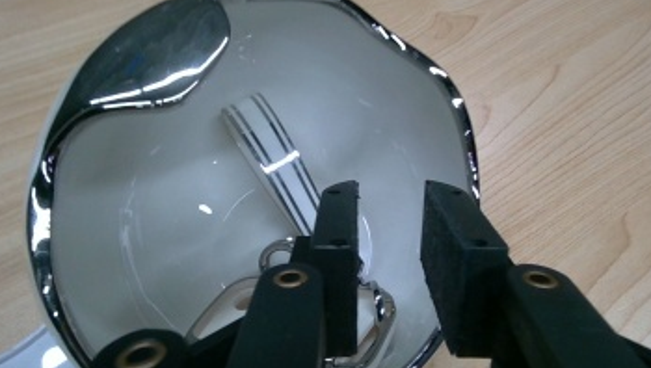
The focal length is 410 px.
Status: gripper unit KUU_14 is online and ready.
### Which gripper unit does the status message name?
The status message names gripper unit KUU_14.

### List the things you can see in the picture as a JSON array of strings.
["white bowl with a shiny silver rim", "striped strip-like object", "shiny metal object with a loop", "black gripper jaws", "light wood-grain surface"]

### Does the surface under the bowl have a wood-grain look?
Yes, the surface under the bowl has a light wood-grain look.

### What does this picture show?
A black gripper reaches over a pale bowl with a shiny silver rim that holds a striped item and a shiny metal piece, on a light wood-grain surface.

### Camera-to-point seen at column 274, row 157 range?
16 centimetres

